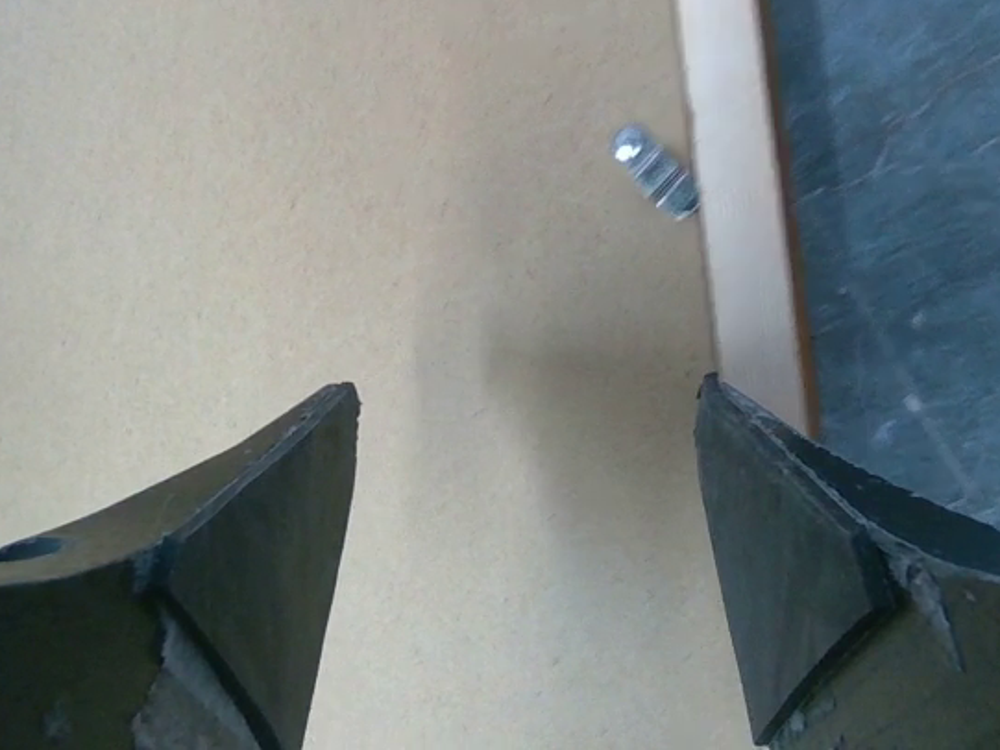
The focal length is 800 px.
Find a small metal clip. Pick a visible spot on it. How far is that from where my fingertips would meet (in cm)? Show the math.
Where the fingertips would meet: at (525, 399), depth ≈ 15.0 cm
Small metal clip: at (666, 181), depth ≈ 17.3 cm
Ahead = object depth − fingertip depth = 17.3 − 15.0 = 2.3 cm
Right of the fingertips ≈ 3.0 cm
Down from the fingertips ≈ -4.4 cm
Total distance = √(ahead² + right² + down²) = √(2.3² + 3.0² + (-4.4)²) = 5.8 cm
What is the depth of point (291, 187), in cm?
20.2
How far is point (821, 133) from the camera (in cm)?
16.2
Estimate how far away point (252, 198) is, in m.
0.21
